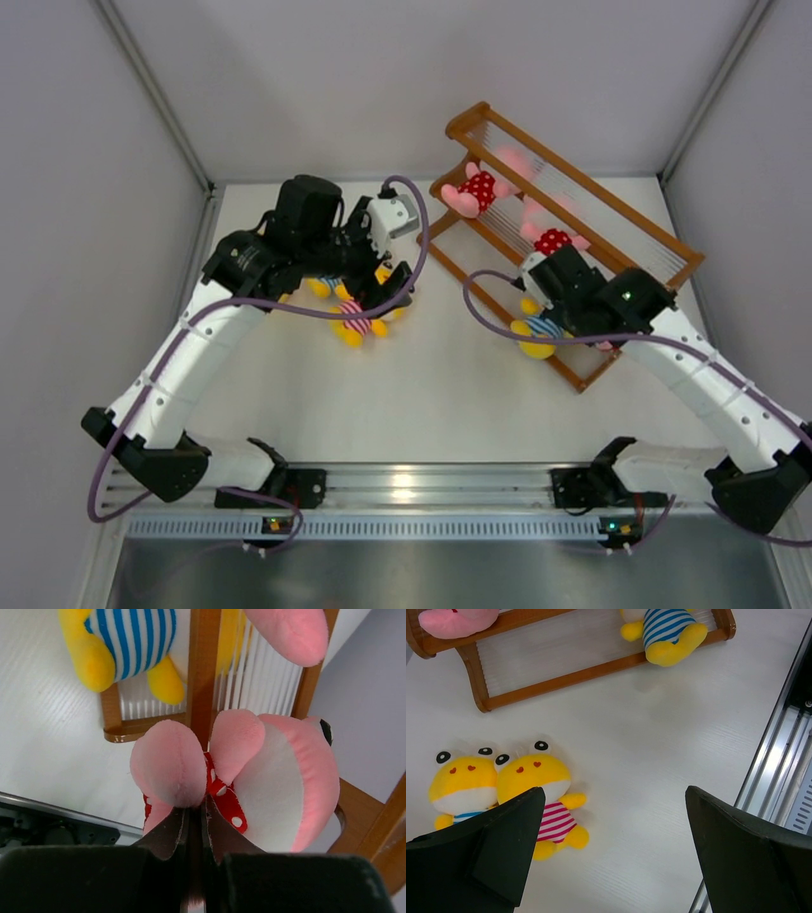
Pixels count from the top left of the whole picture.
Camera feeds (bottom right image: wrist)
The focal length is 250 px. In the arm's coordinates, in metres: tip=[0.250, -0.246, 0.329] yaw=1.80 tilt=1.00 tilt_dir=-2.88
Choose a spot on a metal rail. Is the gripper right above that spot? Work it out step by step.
Metal rail: pixel (787, 735)
Going straight down, the gripper lands at: (626, 794)
Offset right in the image: about 0.296 m
Offset up in the image: about 0.104 m
Image right, in the arm's axes = (cos(yaw), sin(yaw)) = (cos(1.80), sin(1.80)) = (-0.227, 0.974)
Image up, in the arm's axes = (-sin(yaw), cos(yaw)) = (-0.974, -0.227)
Move = offset right * image right + offset up * image up = 0.296 * (-0.227, 0.974) + 0.104 * (-0.974, -0.227) = (-0.168, 0.265) m
Target = tip + move = (0.250, -0.246) + (-0.168, 0.265) = (0.082, 0.019) m
Distance to move = sqrt((-0.168)^2 + 0.265^2) = 0.314 m
Lined up (within 0.02 m)? 0.314 >= 0.02, so no
